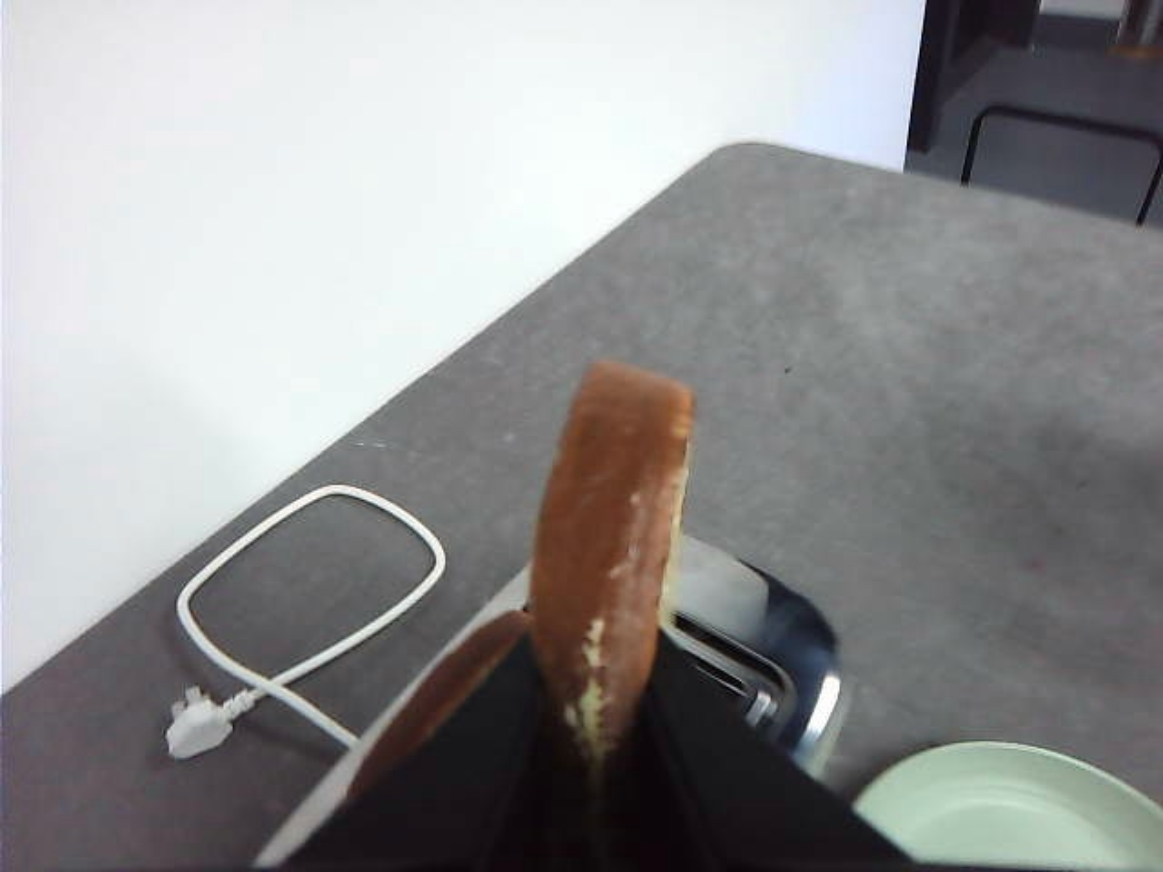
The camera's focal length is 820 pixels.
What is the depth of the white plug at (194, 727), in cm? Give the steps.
True size: about 4.4 cm
Endpoints: (173, 757), (213, 703)
Size in the image = sqrt((213 - 173)^2 + (757 - 703)^2) = 67 px
Depth = focal length * true size / size in the image = 820 * 4.4 / 67 = 53.9 cm
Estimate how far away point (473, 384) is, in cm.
78.5
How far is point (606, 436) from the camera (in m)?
0.099
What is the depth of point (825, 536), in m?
0.615
